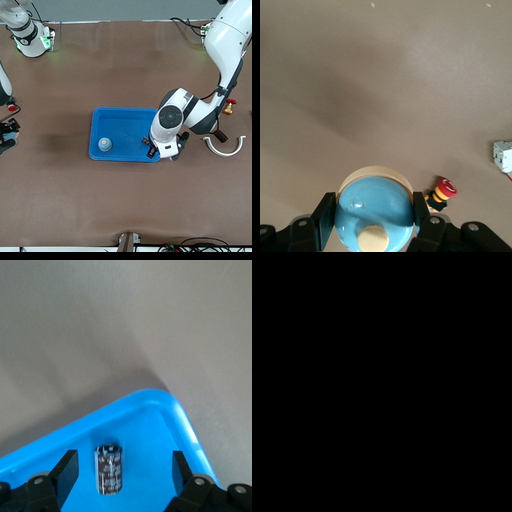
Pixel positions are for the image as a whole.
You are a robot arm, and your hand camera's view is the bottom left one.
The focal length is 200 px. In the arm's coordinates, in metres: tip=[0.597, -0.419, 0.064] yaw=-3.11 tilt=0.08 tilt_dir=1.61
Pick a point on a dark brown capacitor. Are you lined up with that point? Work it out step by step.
Dark brown capacitor: at (109, 468)
Where the gripper would land: (128, 433)
Error right in the picture ≈ -0.019 m
Error up in the picture ≈ -0.026 m
Picture right, in the arm's axes = (cos(yaw), sin(yaw)) = (cos(-3.11), sin(-3.11)) = (-1.000, -0.032)
Picture up, in the arm's axes = (-sin(yaw), cos(yaw)) = (0.032, -1.000)
Move = error right * picture right + error up * picture up = -0.019 * (-1.000, -0.032) + (-0.026) * (0.032, -1.000) = (0.018, 0.027) m
New position = tip + move = (0.597, -0.419) + (0.018, 0.027) = (0.615, -0.392) m
Distance to move = sqrt(0.018^2 + 0.027^2) = 0.032 m
Lined up (within 0.02 m)? 0.032 >= 0.02, so no
